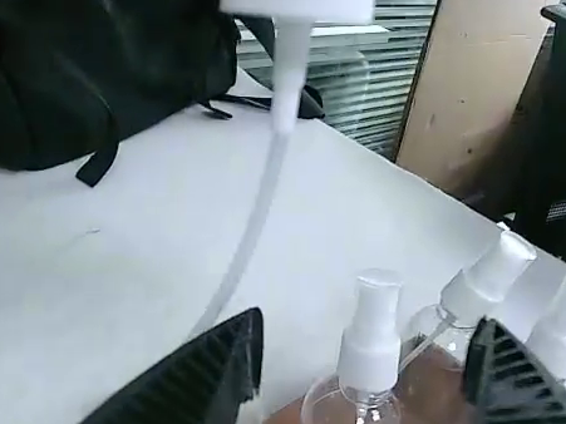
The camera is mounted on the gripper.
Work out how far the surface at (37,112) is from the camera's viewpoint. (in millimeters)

485 mm

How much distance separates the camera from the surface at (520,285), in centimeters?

47.2 cm

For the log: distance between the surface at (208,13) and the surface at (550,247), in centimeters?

47.3 cm

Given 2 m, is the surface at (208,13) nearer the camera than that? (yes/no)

yes

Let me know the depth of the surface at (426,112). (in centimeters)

122.6 cm

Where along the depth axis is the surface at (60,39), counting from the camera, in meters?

0.504 m

